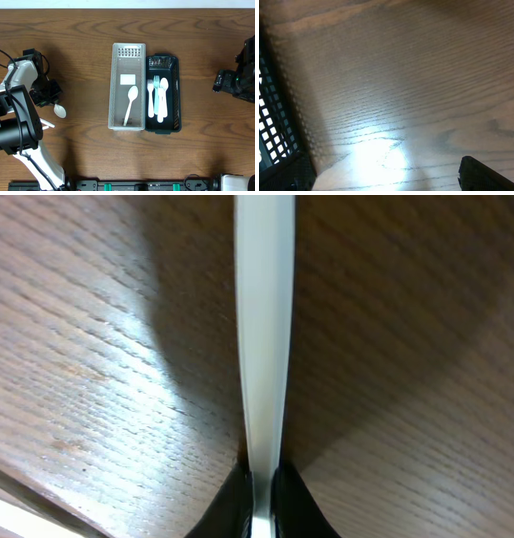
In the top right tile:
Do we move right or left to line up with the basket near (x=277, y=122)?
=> left
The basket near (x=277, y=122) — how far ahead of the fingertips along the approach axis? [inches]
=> 5.0 inches
